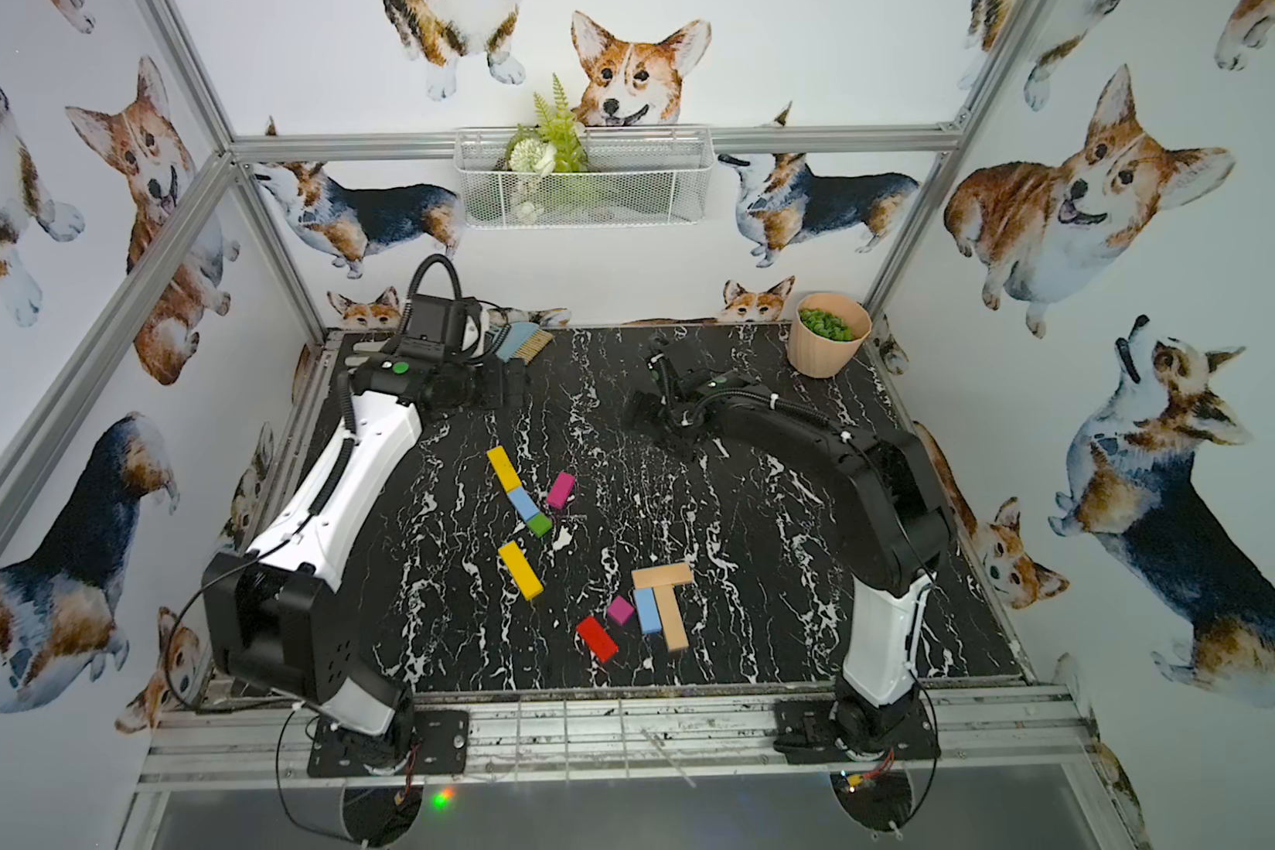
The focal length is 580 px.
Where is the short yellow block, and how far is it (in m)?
(499, 461), 1.026 m
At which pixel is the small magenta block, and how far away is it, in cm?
(621, 609), 86.1 cm
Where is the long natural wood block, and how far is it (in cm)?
(658, 576), 90.4 cm
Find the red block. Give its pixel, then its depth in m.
(599, 640), 0.834 m
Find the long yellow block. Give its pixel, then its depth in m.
(525, 578), 0.892 m
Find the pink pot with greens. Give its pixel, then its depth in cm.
(827, 330), 107.4 cm
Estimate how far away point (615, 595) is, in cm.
87.7
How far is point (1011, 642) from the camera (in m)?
0.875
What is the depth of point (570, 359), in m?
1.192
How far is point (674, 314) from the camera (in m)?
1.270
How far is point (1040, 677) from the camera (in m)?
0.843
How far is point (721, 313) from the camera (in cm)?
126.8
